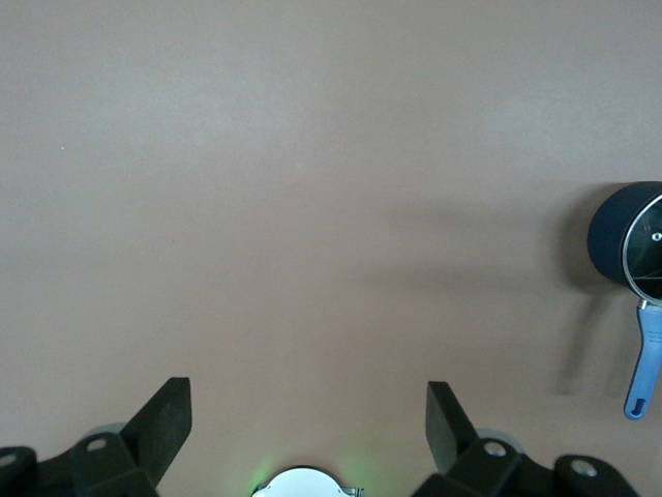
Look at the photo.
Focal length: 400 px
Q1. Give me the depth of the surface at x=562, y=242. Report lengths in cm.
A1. 60.8 cm.

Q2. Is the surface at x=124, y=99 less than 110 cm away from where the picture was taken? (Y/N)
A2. Y.

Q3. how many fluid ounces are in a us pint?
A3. 16 fluid ounces

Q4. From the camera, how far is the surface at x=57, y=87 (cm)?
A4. 56.4 cm.

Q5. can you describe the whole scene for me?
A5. a dark blue pot with a lighter blue handle sits at the right edge, partly cut off, on a plain greyish-beige surface. two black gripper fingers reach in from the bottom, with a white rounded shape between them. the rest of the surface is mostly empty, with some soft shadows and a faint green glow near the bottom.

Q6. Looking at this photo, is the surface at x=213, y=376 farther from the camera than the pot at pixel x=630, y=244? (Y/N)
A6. Y.

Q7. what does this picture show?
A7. it shows a robot gripper's view of a mostly bare surface with a blue-handled pot partly in view on the right.

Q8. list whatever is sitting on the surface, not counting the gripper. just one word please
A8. pot

